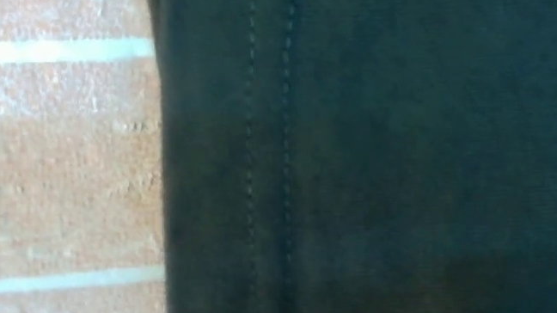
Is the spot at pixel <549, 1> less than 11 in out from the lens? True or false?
True
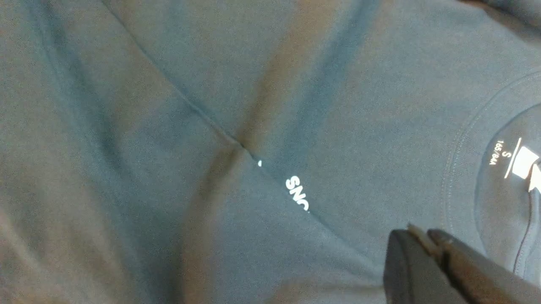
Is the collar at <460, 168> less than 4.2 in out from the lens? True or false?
False
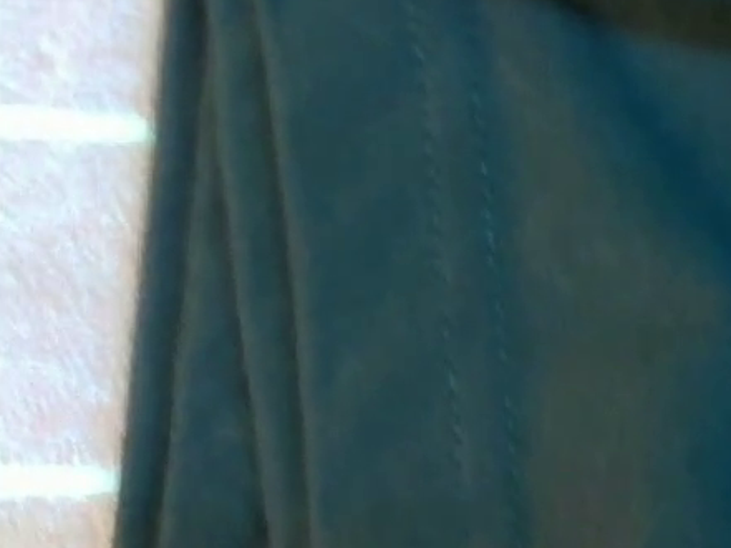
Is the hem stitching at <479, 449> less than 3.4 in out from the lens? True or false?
False
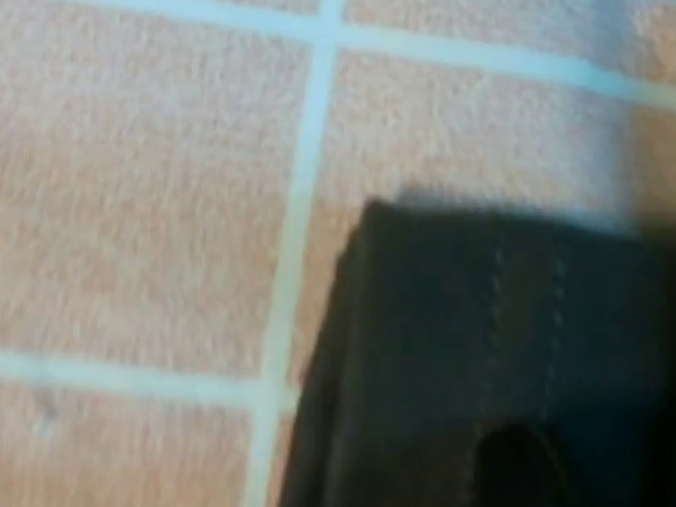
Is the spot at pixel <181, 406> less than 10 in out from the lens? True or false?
True
